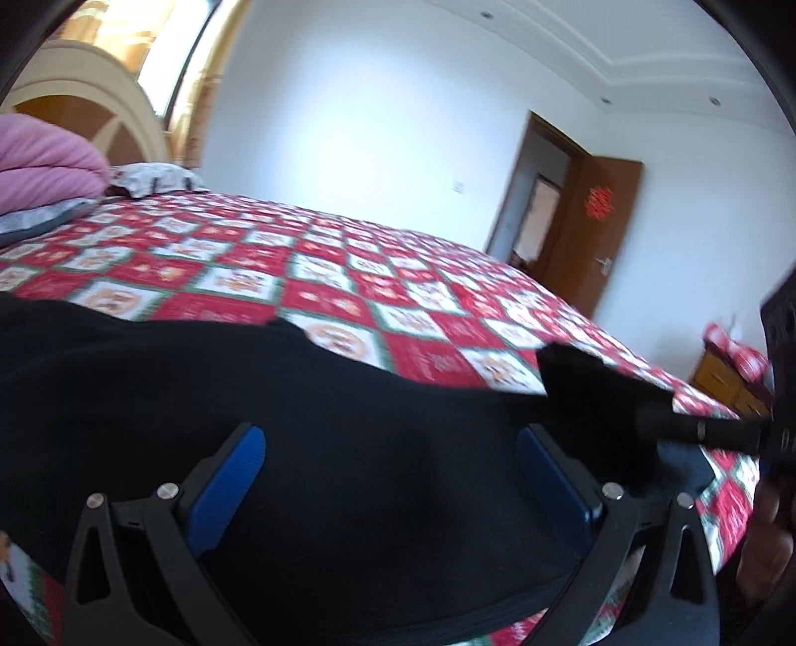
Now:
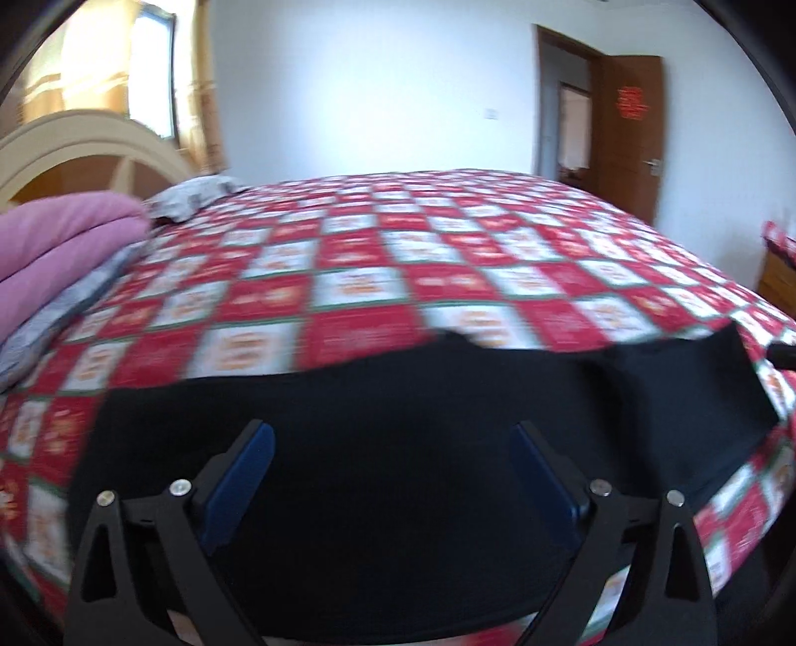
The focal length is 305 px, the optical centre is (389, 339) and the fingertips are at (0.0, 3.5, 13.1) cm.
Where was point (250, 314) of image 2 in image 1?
[136, 278]
